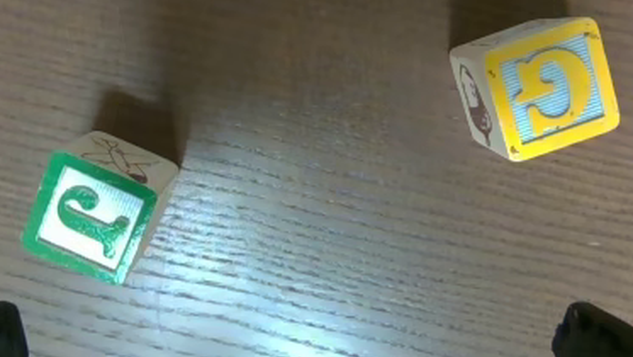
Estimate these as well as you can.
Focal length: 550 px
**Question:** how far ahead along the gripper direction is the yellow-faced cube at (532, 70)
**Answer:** That'd be 6.1 centimeters.

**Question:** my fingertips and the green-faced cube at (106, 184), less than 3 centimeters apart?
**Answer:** no

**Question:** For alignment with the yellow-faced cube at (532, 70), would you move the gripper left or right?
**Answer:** Easy: right.

